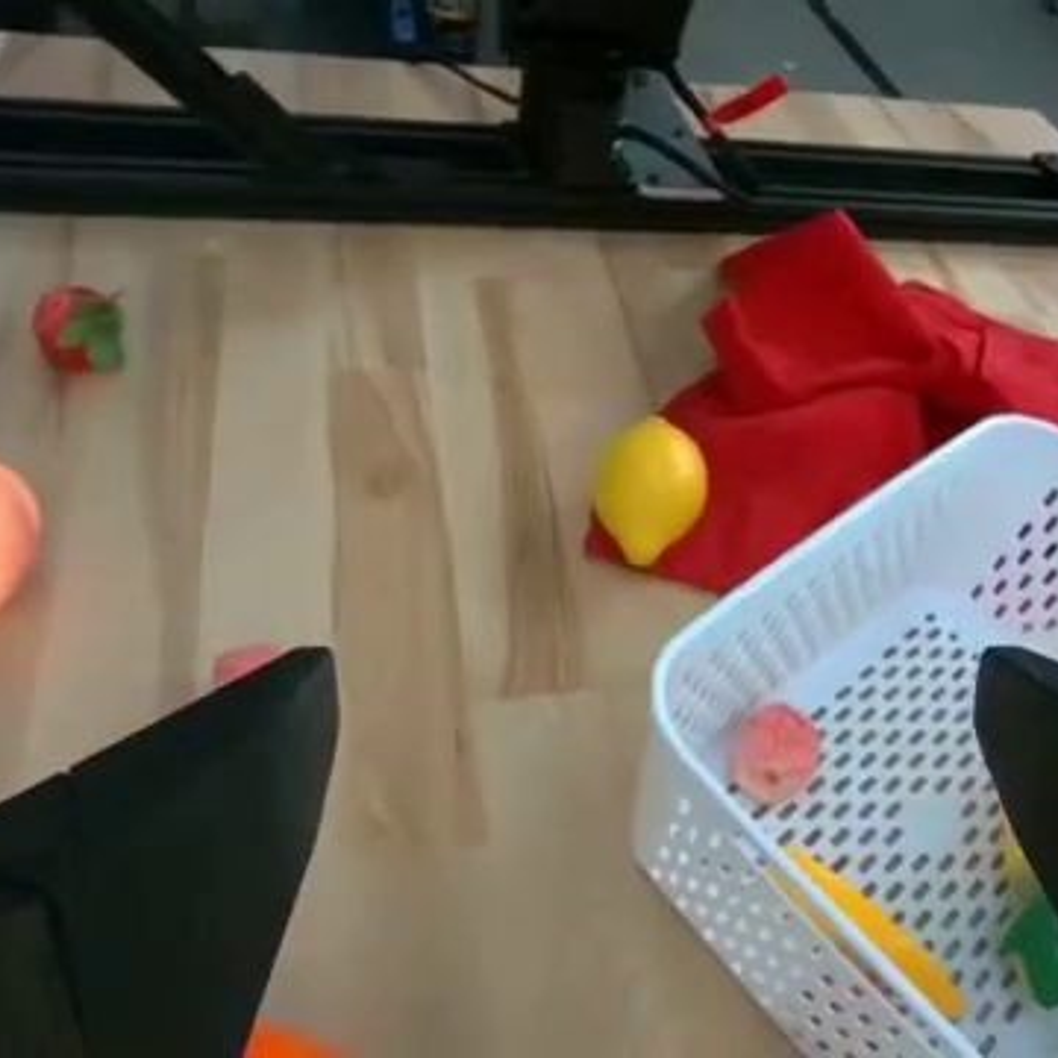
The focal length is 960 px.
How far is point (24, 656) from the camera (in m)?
0.301
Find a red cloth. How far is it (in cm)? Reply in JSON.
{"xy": [865, 365], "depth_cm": 41.2}
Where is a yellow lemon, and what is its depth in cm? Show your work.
Pixel: (648, 486)
Endpoints: (605, 524), (694, 448)
Span in the image = √((694 - 605)² + (524 - 448)²) = 117 px
Actual span ≈ 4.4 cm
Depth = focal length × actual span / span in the image = 960 × 4.4 / 117 = 36.1 cm
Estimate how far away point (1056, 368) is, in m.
0.457
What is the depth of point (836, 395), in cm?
40.6
